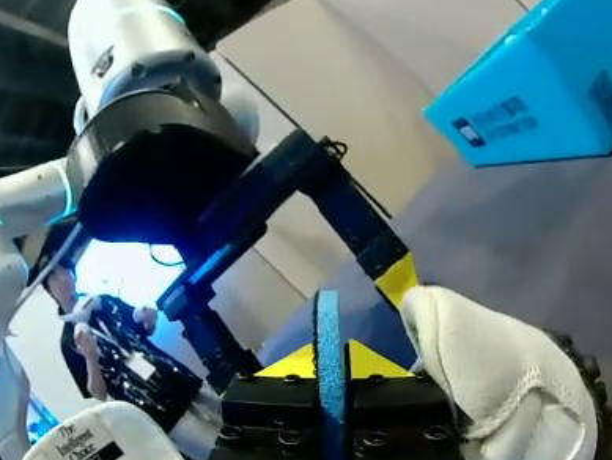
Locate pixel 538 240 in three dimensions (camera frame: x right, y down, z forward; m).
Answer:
(0.202, 0.010, 0.237)

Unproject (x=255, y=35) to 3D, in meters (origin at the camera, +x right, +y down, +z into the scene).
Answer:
(-0.289, -1.027, 1.536)

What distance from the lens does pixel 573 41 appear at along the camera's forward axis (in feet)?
0.617

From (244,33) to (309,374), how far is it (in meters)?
1.826

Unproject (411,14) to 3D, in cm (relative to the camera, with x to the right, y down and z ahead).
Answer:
(56.2, -119.7, 149.4)

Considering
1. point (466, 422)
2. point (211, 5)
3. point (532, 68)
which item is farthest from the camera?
point (211, 5)

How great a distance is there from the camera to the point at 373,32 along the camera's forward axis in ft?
5.315

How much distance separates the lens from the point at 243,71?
1.510 metres

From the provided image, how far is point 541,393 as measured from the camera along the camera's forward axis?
0.215 ft

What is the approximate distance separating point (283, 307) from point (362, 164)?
96.8cm

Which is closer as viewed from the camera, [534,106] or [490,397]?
[490,397]

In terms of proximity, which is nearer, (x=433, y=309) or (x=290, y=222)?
(x=433, y=309)

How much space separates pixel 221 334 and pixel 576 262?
0.788 feet

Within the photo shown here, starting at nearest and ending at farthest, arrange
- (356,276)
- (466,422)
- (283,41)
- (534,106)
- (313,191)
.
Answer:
(466,422) → (313,191) → (534,106) → (356,276) → (283,41)

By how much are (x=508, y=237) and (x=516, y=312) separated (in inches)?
4.38

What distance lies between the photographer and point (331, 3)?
1.632m

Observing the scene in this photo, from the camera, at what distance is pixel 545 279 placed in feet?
0.646

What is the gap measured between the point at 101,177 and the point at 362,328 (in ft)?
1.278

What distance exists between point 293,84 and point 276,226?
0.736 metres

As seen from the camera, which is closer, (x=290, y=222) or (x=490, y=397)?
(x=490, y=397)

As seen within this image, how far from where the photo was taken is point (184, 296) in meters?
0.175

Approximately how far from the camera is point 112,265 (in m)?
1.922

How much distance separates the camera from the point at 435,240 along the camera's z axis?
1.486 ft
